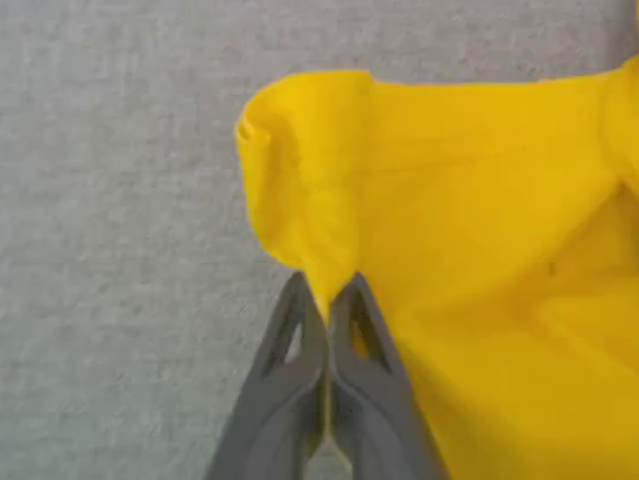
1. How far is the spot at (611, 23) from me, looking through this camera?
15.0cm
2. How far is the spot at (223, 315) from me, looking through this camera?
12.4cm
3. How far is the spot at (56, 12) from me, looking through this camera?
14.5cm
4. How far is the spot at (432, 478) from me, looking through this camera?
6.5cm
